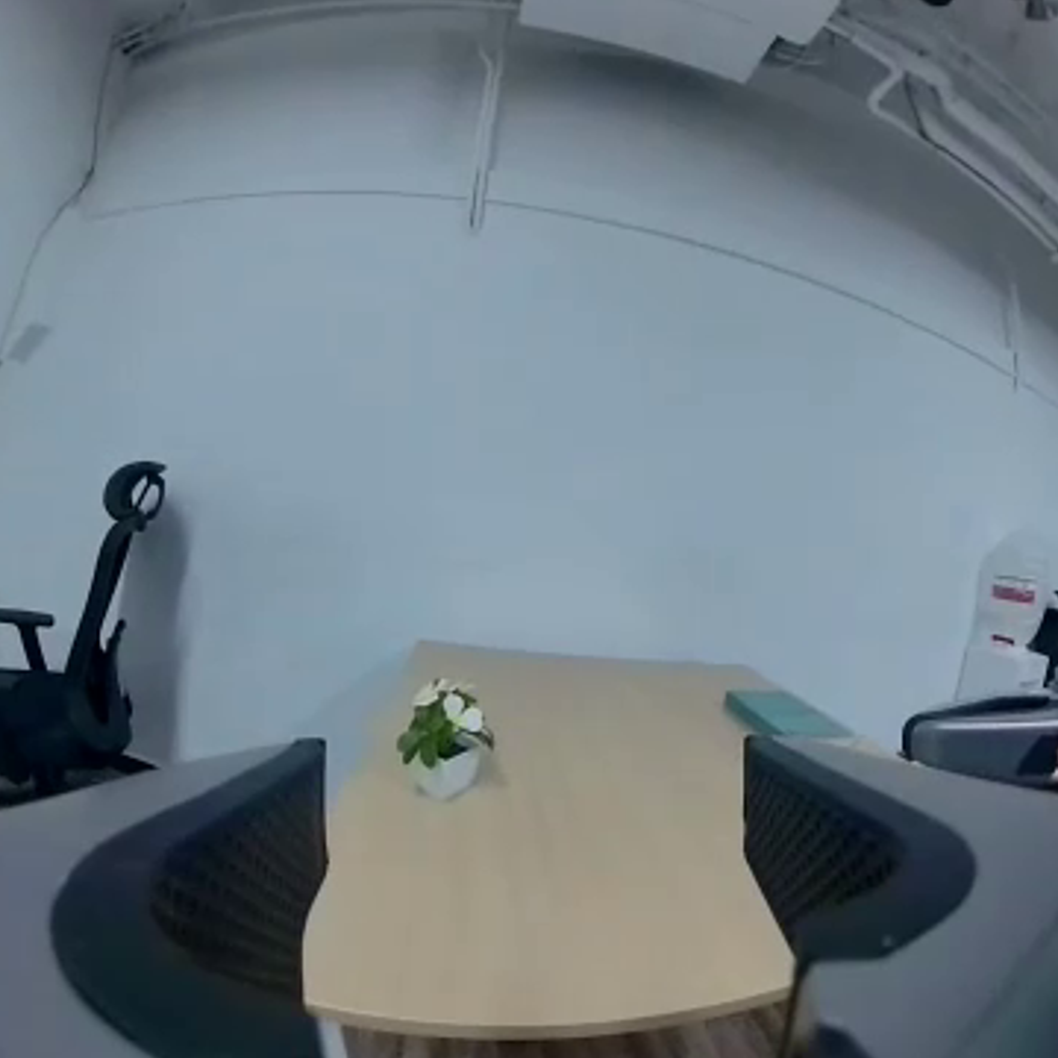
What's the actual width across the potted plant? 4.3 inches
